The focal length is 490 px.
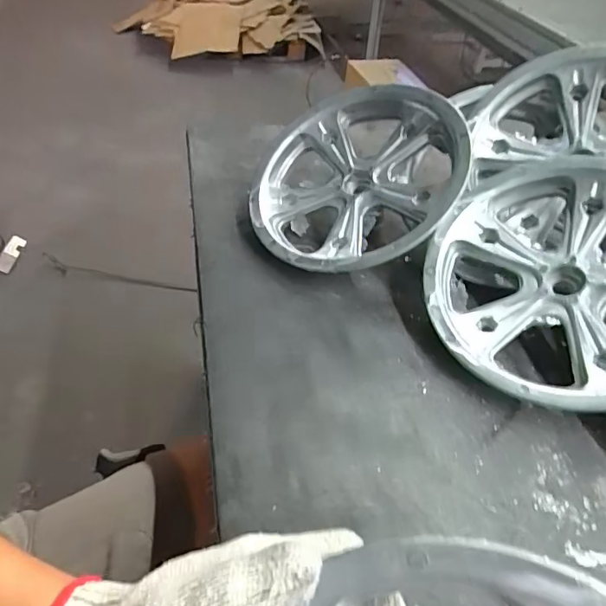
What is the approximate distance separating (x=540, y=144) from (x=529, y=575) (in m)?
0.412

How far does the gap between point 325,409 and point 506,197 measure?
0.252 meters

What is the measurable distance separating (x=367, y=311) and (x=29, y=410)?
1117mm

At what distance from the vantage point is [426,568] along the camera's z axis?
0.597 feet

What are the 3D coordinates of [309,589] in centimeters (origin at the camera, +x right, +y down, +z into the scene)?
(0.2, 9.9, 16.9)

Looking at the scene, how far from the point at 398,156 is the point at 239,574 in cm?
40.3

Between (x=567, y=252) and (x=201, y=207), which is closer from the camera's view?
(x=567, y=252)

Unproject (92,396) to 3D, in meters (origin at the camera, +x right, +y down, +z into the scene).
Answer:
(-0.543, 0.240, 1.260)

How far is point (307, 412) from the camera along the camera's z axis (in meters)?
0.359

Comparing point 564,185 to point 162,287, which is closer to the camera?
point 564,185

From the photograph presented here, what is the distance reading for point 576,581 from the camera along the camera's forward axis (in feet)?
0.552

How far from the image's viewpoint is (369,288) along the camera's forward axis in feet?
1.499

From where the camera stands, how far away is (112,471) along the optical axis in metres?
0.452

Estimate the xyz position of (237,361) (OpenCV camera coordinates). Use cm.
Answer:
(-5.2, 4.6, 38.7)

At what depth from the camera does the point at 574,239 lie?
15.85 inches

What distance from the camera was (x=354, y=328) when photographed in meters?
0.417

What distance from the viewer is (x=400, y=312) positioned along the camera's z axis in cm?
43.9

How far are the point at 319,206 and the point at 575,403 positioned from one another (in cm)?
28.6

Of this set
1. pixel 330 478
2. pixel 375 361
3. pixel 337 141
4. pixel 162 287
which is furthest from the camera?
pixel 162 287

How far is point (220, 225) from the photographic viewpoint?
0.514 metres

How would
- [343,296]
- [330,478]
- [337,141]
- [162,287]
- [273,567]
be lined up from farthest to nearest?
[162,287], [337,141], [343,296], [330,478], [273,567]

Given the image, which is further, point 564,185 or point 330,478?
point 564,185

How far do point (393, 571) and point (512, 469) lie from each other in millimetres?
189
